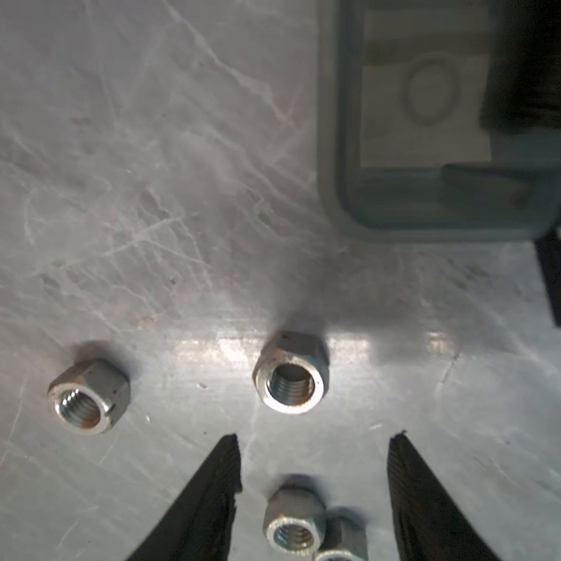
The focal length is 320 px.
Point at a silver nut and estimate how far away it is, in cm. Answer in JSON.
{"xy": [293, 515], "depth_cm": 13.0}
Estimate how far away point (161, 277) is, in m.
0.113
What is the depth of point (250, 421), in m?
0.130
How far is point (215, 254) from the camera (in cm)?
10.9
